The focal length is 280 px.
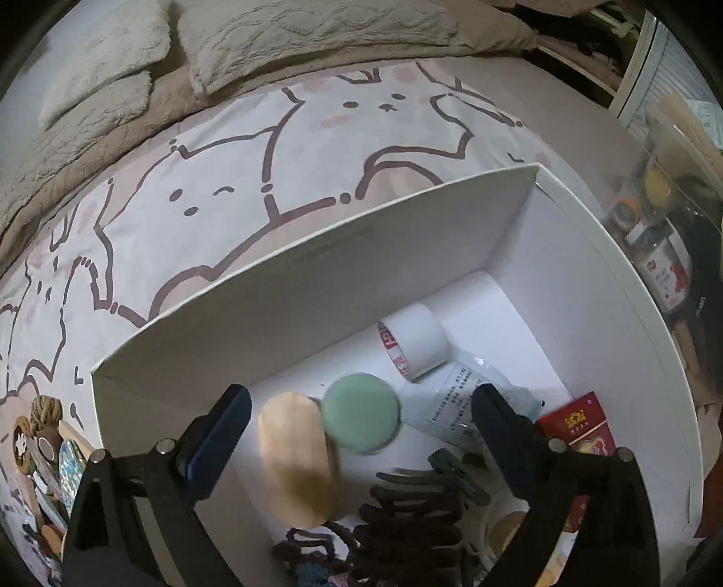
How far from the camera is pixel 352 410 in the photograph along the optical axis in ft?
0.544

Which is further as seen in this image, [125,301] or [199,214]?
[199,214]

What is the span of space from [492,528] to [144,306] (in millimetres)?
344

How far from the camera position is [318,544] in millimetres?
135

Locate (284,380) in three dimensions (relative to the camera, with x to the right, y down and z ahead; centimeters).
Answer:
(-5.2, 4.9, 18.5)

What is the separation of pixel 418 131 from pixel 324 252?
294mm

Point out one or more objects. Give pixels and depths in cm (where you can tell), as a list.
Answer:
- red cigarette pack [583,425]: 12.8 cm
- blurred round green puff [362,413]: 16.5 cm
- printed clear packet [457,398]
- white tape roll [414,346]: 15.3 cm
- white box [280,289]: 11.2 cm

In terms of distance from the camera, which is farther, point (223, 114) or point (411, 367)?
point (223, 114)

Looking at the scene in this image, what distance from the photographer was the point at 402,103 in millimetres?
329

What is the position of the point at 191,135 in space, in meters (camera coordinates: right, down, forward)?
(-0.251, -0.261, 0.299)

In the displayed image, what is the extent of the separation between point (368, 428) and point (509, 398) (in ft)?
0.308

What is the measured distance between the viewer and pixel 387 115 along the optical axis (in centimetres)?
31.4

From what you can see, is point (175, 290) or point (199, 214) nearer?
point (175, 290)

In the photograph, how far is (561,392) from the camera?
175 mm

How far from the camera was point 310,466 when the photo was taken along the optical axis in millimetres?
144

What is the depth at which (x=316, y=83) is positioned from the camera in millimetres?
348

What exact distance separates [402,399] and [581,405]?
0.131 meters

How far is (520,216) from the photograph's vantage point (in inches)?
6.13
